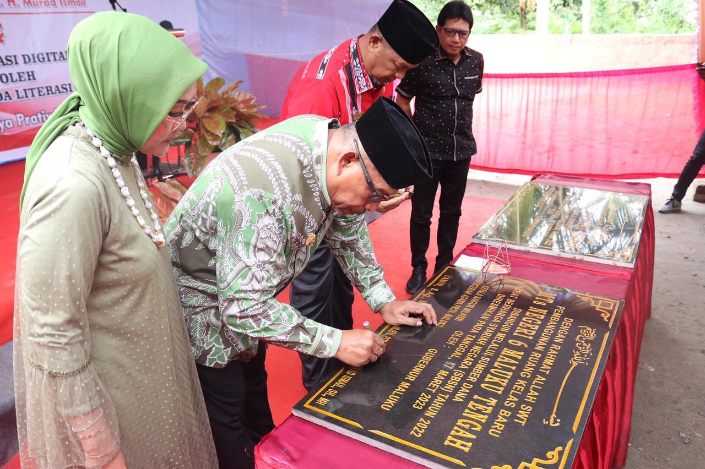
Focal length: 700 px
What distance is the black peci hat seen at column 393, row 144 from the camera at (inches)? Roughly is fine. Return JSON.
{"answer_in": 55}
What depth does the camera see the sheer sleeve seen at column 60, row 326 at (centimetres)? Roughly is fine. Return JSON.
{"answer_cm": 125}
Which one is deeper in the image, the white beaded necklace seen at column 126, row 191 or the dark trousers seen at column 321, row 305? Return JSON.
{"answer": "dark trousers"}
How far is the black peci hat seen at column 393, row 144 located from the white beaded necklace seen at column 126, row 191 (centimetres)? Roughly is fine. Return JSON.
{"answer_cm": 53}
